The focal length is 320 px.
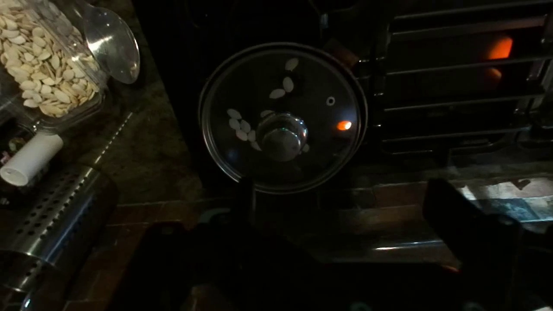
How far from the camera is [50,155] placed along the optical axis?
51.0 cm

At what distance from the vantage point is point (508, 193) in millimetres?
525

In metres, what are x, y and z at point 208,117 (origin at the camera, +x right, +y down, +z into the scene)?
(-0.085, -0.047, 0.385)

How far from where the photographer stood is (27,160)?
472 millimetres

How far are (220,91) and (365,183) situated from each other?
0.326 metres

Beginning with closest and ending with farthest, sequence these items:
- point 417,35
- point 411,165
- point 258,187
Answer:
point 417,35 < point 258,187 < point 411,165

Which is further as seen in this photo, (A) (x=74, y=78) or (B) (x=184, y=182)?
(B) (x=184, y=182)

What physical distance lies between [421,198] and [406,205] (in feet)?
0.095

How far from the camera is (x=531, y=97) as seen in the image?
16.03 inches

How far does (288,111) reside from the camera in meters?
0.403

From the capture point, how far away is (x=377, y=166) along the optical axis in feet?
1.762

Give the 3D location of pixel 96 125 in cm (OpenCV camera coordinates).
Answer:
(-29.5, -5.1, 51.4)

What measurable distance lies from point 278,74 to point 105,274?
432 millimetres

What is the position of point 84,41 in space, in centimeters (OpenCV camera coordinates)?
(-25.0, -14.9, 40.9)

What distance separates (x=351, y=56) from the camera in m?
0.328

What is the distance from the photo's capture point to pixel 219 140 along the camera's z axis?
0.409m

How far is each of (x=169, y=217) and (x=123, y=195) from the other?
0.104m

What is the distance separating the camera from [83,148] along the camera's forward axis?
1.791ft

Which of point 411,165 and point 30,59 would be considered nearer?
point 30,59

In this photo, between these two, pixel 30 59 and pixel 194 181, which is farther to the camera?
pixel 194 181

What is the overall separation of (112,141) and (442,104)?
0.509 meters

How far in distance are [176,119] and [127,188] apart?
0.204 m

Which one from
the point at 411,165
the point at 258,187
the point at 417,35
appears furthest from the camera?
the point at 411,165
